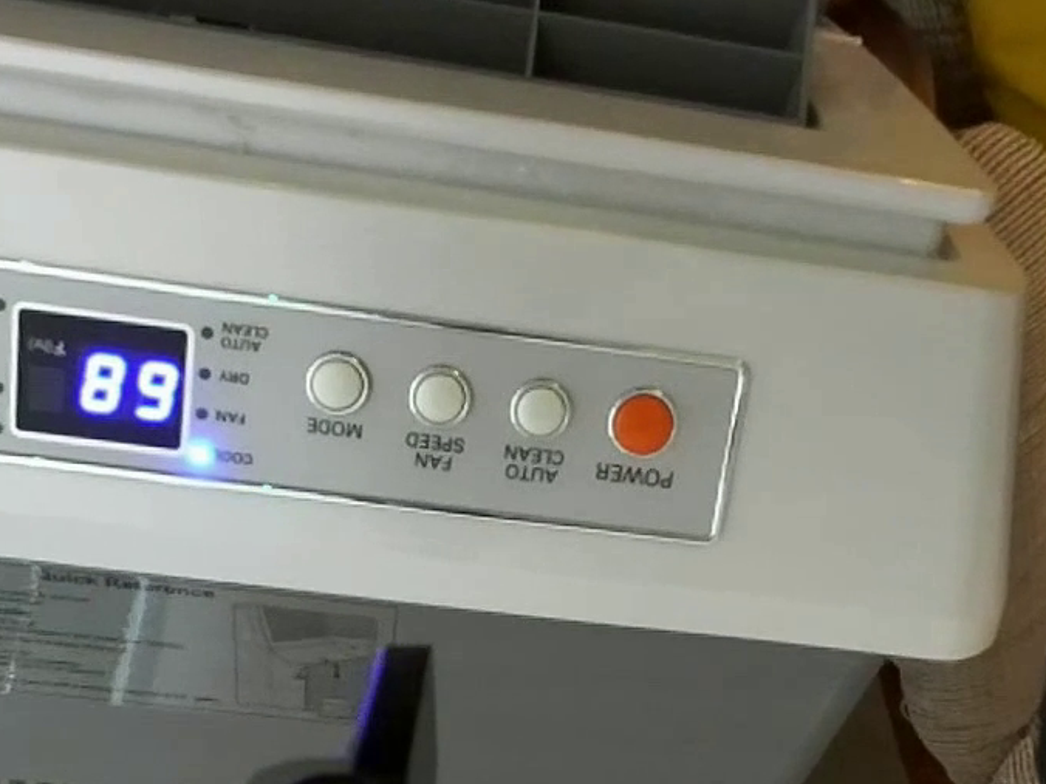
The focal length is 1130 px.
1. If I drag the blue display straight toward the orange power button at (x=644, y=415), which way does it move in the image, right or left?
right
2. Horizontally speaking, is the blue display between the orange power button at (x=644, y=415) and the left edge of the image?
yes
